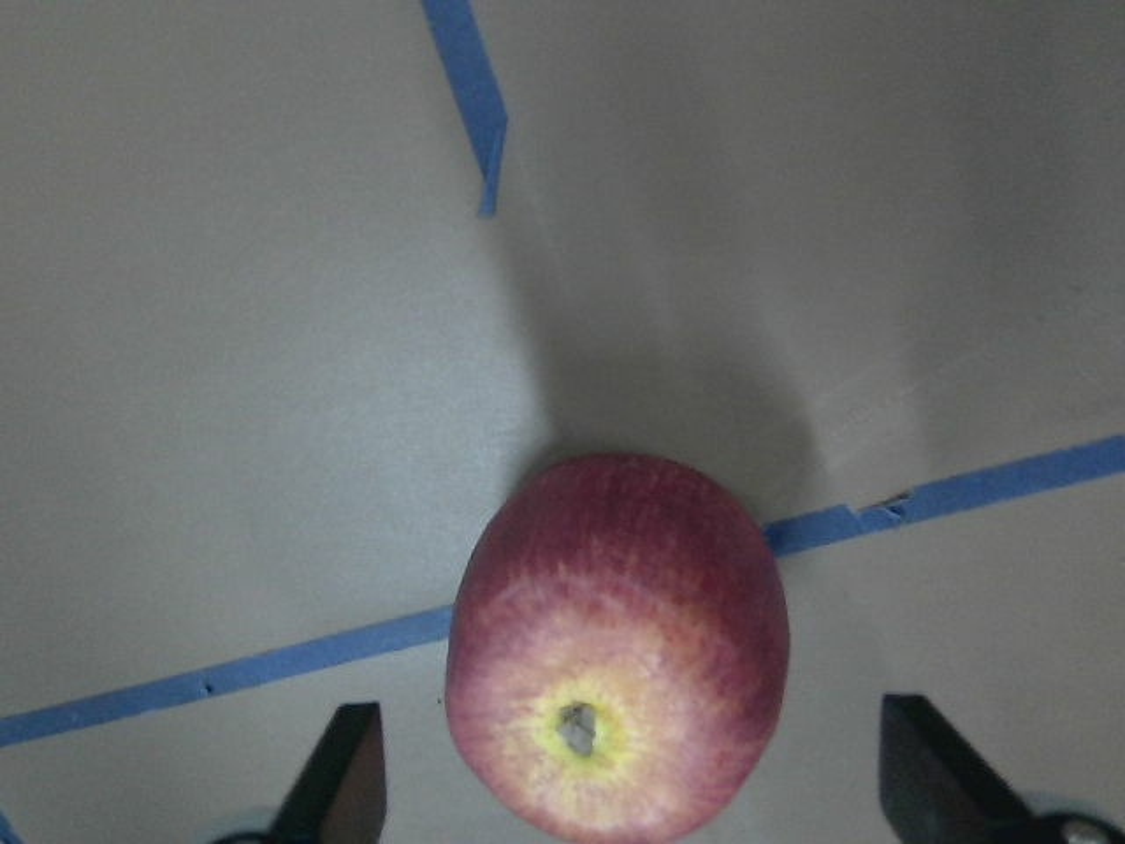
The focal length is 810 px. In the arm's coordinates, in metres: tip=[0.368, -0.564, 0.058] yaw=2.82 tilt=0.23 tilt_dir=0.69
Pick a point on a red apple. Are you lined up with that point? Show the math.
Red apple: at (619, 637)
Spot straight below the gripper: (628, 722)
Offset right in the image ≈ -0.002 m
Offset up in the image ≈ 0.019 m
Image right, in the arm's axes = (cos(yaw), sin(yaw)) = (cos(2.82), sin(2.82)) = (-0.949, 0.316)
Image up, in the arm's axes = (-sin(yaw), cos(yaw)) = (-0.316, -0.949)
Move = offset right · image right + offset up · image up = -0.002 · (-0.949, 0.316) + 0.019 · (-0.316, -0.949) = (-0.004, -0.019) m
New position = tip + move = (0.368, -0.564) + (-0.004, -0.019) = (0.364, -0.583) m
Distance to move = √((-0.004)² + (-0.019)²) = 0.019 m
Lined up (within 0.02 m)? 0.019 < 0.02, so yes
